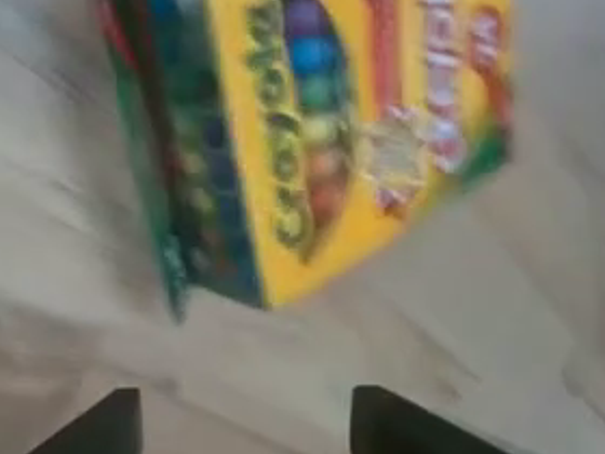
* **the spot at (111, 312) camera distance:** 16.1 cm
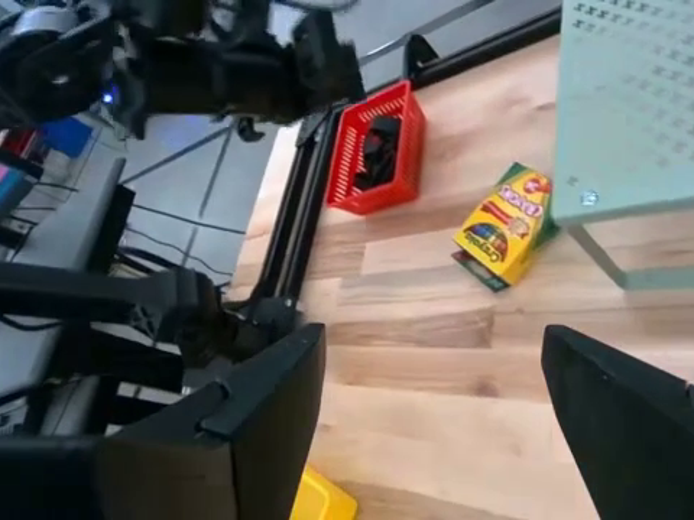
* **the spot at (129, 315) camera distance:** 50.6 cm
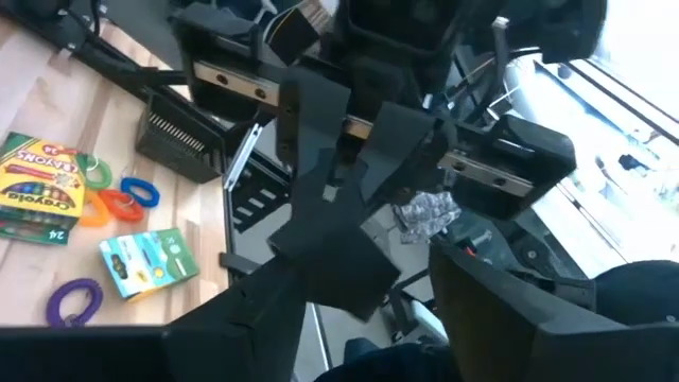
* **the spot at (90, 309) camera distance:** 35.1 cm
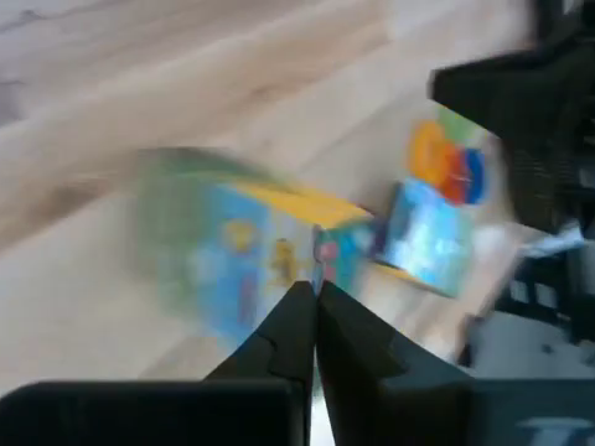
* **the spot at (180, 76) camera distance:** 20.6 cm
